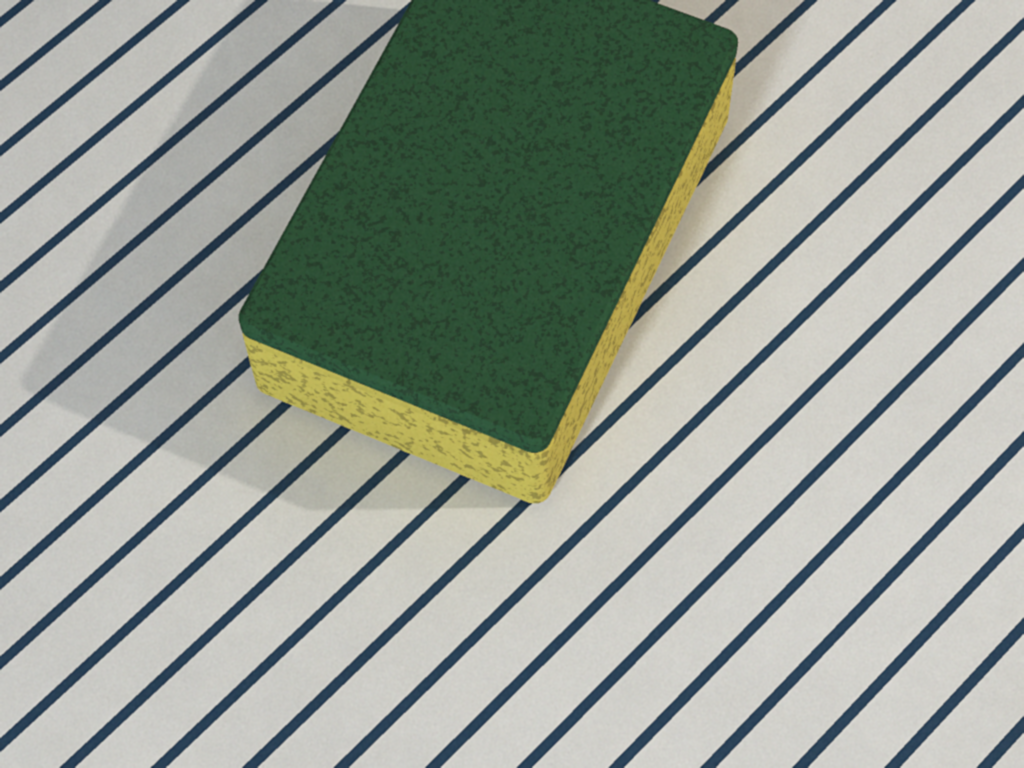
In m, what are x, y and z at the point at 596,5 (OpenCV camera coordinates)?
(0.019, -0.083, 0.516)

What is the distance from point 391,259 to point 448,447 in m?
0.041

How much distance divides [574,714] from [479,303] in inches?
3.43

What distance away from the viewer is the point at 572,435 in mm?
501

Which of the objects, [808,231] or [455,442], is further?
[808,231]

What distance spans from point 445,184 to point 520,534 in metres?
0.076

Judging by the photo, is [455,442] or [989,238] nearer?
[455,442]

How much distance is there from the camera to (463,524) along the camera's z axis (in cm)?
50.3

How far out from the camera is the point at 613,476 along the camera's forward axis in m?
0.507

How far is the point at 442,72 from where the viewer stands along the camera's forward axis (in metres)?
0.509

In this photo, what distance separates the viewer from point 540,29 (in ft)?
1.685

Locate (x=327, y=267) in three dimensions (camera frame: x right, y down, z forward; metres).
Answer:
(-0.038, -0.024, 0.490)

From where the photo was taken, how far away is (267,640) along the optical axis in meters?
0.492

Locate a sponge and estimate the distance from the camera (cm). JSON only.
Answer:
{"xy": [490, 227], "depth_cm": 49.3}

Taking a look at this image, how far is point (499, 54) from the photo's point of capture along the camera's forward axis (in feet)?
1.677

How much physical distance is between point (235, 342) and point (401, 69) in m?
0.071

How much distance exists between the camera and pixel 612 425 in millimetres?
512
